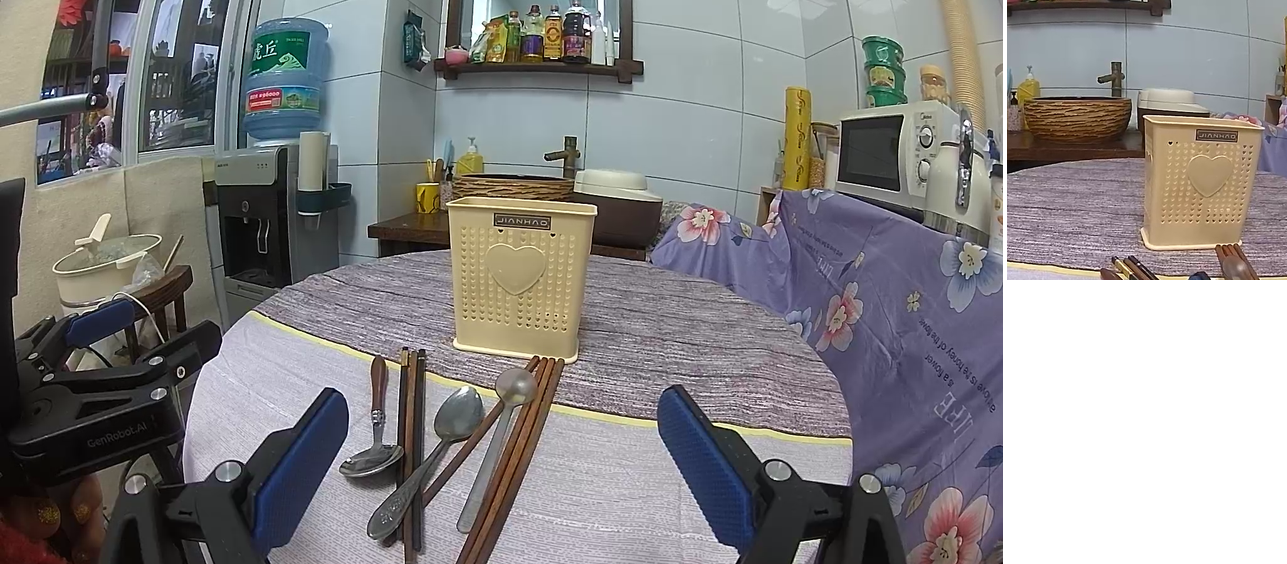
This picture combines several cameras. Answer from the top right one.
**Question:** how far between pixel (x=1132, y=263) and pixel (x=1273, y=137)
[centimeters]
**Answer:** 85.8

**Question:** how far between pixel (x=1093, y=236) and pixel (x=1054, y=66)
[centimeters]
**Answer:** 110.2

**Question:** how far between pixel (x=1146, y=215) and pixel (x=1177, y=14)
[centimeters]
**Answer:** 120.8

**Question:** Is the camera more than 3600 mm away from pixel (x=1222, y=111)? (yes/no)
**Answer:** No.

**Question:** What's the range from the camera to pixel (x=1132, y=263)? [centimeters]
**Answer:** 33.5

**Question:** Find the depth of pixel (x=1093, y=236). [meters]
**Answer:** 0.399

